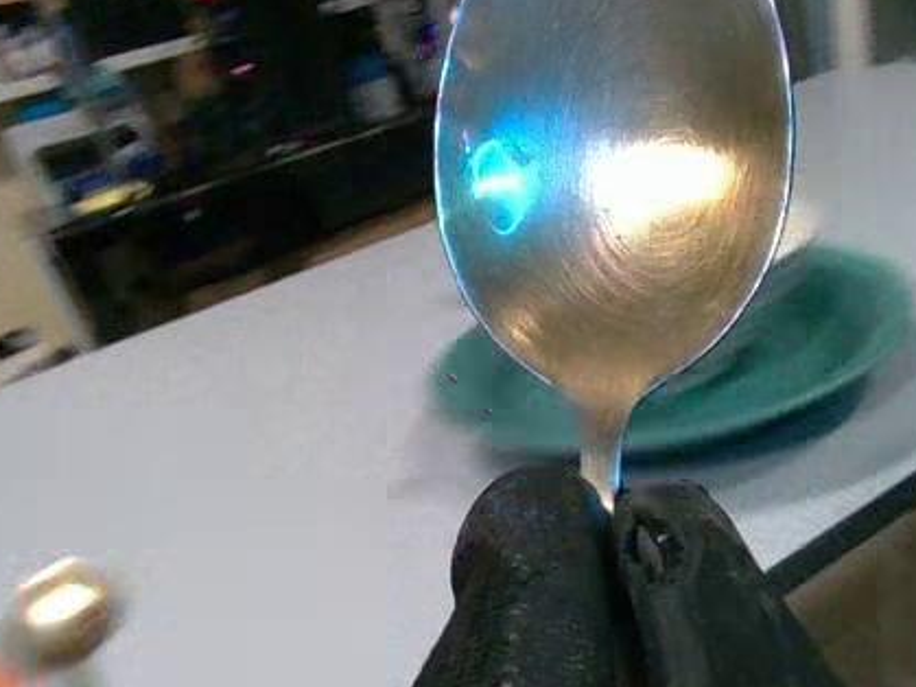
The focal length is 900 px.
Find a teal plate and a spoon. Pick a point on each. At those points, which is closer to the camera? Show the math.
Teal plate: at (840, 322), depth ≈ 41.3 cm
Spoon: at (617, 114), depth ≈ 11.7 cm
Compare the depths: 11.7 < 41.3
Answer: spoon
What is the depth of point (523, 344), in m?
0.126
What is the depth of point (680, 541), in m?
0.078
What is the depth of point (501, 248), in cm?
12.4
